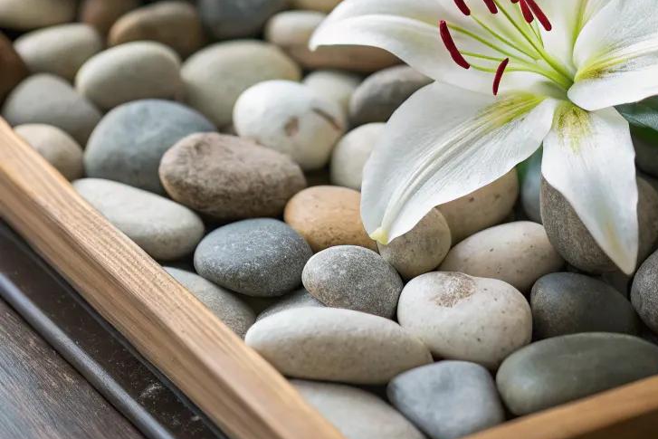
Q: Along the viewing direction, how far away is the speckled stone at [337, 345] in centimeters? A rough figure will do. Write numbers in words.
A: eighty-nine centimetres
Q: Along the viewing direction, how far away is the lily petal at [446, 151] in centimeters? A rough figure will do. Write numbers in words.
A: ninety centimetres
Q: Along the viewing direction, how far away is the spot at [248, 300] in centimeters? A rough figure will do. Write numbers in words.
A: ninety-five centimetres
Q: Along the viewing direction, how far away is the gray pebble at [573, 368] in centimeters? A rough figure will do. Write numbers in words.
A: eighty-eight centimetres
